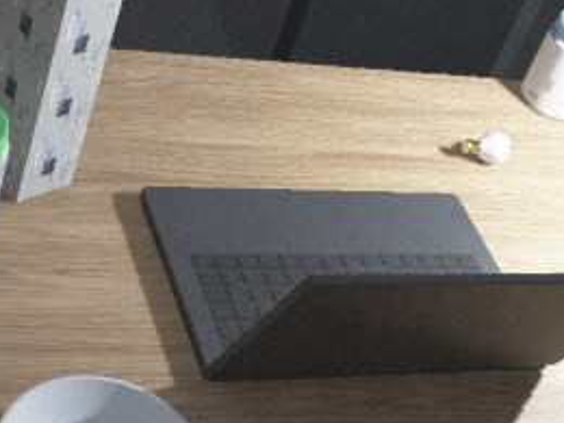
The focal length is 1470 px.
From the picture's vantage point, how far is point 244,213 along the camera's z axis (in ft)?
4.028

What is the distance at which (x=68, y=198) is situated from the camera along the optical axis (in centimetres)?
119.3

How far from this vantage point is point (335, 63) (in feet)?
8.530

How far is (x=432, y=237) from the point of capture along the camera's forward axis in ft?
4.205

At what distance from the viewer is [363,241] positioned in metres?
1.248

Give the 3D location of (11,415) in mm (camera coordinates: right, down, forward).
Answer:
(-180, 136, 978)

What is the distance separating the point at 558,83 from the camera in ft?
4.877

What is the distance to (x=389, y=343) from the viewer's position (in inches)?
42.12

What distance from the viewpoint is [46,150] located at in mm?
1152

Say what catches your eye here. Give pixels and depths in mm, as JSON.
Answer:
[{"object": "laptop", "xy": [369, 315], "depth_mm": 999}]
